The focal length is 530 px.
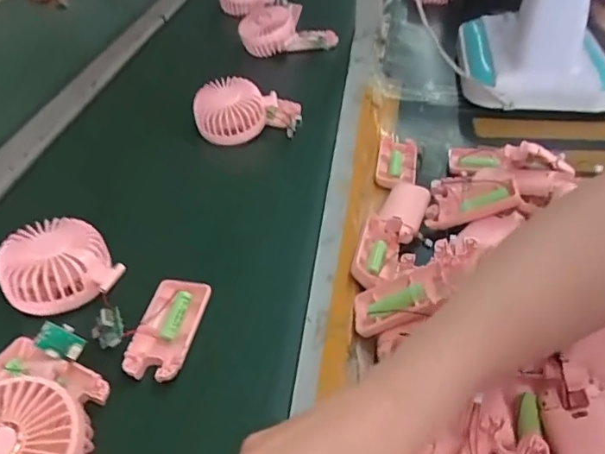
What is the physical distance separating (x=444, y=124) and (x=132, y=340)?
472 millimetres

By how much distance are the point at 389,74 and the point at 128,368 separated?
1.882ft

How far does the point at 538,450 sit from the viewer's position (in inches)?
11.66

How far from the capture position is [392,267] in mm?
503

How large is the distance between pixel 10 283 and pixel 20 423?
145 millimetres

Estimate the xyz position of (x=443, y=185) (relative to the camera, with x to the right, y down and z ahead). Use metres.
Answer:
(0.149, -0.044, 0.560)

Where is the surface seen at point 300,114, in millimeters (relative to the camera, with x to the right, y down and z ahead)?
(-2, -140, 662)

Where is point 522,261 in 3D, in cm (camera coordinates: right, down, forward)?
(12.7, 2.0, 30.3)

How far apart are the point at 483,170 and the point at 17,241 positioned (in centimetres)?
45.6

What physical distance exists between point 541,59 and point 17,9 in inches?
37.13

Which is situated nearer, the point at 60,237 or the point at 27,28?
the point at 60,237

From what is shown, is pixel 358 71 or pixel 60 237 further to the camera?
pixel 358 71

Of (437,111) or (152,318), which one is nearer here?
(152,318)

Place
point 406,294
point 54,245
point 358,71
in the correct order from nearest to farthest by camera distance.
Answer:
point 406,294 → point 54,245 → point 358,71

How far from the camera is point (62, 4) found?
1.061 metres

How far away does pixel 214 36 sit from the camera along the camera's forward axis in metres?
0.897

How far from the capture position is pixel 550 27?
68.8 centimetres

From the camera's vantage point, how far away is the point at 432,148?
25.88 inches

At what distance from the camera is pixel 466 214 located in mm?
515

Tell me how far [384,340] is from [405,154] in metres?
0.280

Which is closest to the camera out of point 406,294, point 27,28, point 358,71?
point 406,294

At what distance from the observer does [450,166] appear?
62.6 centimetres

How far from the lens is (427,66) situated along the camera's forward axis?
2.816 feet
